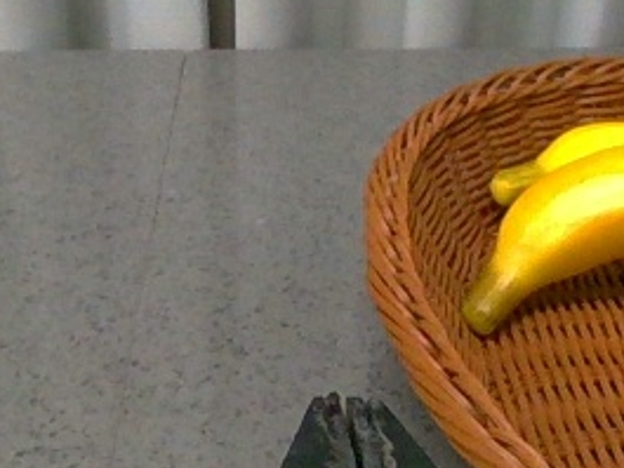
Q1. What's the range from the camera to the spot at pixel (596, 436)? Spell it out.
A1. Thirty-one centimetres

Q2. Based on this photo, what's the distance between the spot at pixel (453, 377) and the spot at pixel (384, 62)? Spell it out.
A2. Forty-one centimetres

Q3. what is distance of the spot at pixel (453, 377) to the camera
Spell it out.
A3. Twenty-five centimetres

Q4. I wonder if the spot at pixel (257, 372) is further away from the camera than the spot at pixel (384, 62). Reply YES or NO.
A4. NO

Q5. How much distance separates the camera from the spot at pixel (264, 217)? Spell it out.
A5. Forty-four centimetres

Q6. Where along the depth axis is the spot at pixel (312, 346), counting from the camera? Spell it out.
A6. Thirty-six centimetres

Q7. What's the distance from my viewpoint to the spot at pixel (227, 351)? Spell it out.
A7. Thirty-six centimetres

